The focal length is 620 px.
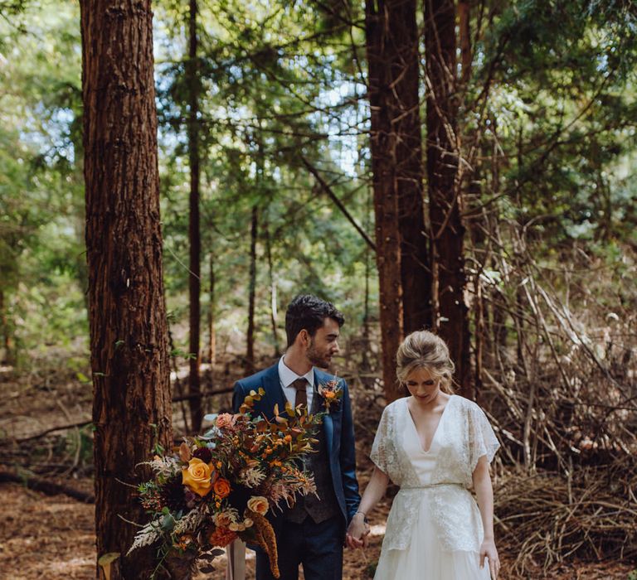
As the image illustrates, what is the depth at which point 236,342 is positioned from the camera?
15984 mm

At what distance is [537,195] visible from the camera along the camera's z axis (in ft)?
28.5

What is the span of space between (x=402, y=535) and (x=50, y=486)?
761 cm

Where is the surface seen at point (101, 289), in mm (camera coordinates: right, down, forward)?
(-1267, -2, 3617)

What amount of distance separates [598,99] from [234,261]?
6961 mm

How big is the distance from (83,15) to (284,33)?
172 inches

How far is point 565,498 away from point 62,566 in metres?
5.13

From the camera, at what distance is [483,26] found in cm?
1028

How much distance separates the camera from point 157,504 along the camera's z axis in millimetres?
2932

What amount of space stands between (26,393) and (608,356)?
39.8ft

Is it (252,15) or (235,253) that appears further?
(235,253)

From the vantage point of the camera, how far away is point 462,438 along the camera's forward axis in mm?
3293

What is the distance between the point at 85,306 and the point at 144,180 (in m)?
12.3

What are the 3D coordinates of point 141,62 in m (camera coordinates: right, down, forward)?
(-1.07, -1.38, 3.75)

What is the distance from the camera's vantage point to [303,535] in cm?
336

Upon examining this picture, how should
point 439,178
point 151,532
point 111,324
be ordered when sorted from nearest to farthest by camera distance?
point 151,532, point 111,324, point 439,178

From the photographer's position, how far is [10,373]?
48.5 feet

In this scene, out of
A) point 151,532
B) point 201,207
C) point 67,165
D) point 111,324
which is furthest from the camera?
point 201,207

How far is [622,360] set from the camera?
6906 millimetres

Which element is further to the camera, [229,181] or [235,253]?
[235,253]

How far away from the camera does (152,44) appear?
12.7 ft

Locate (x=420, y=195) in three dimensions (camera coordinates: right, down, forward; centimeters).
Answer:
(125, -116, 755)

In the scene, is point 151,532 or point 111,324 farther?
point 111,324
